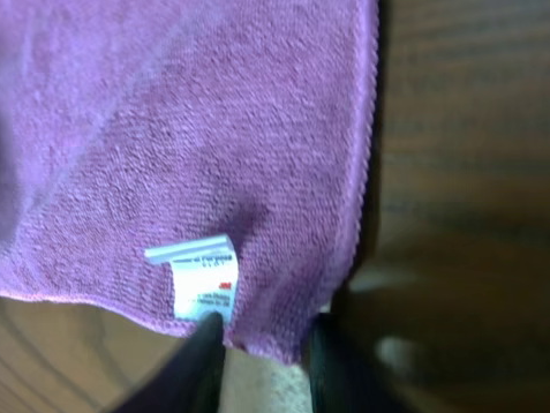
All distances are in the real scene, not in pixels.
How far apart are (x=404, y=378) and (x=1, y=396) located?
0.696 ft

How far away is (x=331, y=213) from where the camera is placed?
9.2 cm

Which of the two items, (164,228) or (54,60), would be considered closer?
(164,228)

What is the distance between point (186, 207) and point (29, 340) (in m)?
0.128

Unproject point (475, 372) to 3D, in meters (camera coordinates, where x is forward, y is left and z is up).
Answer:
(0.079, -0.042, -0.035)

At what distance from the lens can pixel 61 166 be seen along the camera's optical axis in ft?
0.494

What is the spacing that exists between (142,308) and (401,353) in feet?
0.270

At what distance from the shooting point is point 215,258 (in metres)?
0.108

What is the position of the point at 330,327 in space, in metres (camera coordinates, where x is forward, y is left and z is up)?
(0.082, -0.012, -0.026)

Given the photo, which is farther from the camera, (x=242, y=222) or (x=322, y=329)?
(x=242, y=222)

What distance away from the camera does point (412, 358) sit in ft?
0.281

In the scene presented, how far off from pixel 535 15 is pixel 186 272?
105mm

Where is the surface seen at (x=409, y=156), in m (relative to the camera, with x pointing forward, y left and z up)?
(0.085, -0.031, 0.011)

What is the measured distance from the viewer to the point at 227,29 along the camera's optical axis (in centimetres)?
10.5

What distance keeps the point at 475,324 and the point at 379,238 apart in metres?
0.026

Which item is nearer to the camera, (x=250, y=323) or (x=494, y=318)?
(x=494, y=318)

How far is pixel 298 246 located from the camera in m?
0.097

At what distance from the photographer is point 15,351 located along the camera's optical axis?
7.27 inches

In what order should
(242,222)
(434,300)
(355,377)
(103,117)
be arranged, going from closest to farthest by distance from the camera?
1. (355,377)
2. (434,300)
3. (242,222)
4. (103,117)

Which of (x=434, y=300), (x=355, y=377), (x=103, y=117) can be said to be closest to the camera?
(x=355, y=377)

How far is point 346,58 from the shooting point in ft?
0.296

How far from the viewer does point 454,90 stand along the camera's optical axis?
80mm
